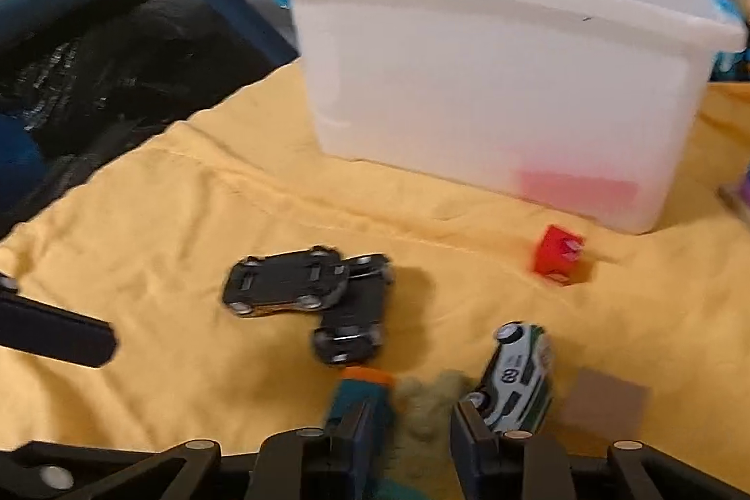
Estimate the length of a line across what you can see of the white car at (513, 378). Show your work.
True size ≈ 2.8 cm
Opposite edges: (488, 365), (551, 397)
Apparent size = √((551 − 488)² + (397 − 365)²) = 71 px
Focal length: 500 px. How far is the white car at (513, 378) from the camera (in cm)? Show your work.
Depth = focal length × true size / apparent size = 500 × 2.8 / 71 = 19.7 cm
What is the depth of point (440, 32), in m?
0.243
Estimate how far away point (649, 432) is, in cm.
18.9
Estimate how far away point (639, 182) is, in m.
0.260
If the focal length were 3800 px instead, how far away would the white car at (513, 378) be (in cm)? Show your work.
Depth = focal length × true size / apparent size = 3800 × 2.8 / 71 = 149.9 cm
